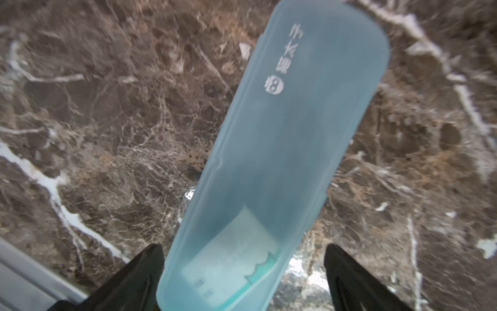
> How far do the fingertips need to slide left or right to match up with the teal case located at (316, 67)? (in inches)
right 1.7
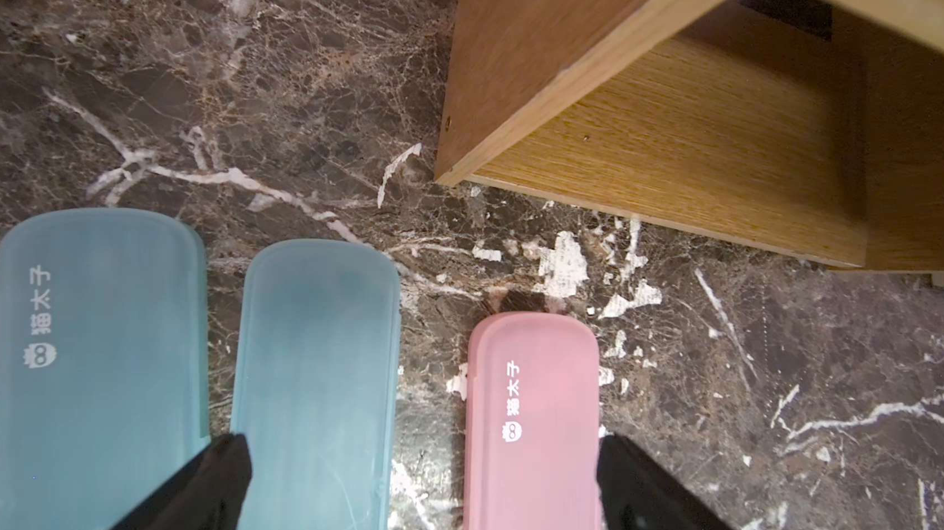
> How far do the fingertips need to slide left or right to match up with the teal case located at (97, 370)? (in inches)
left 5.3
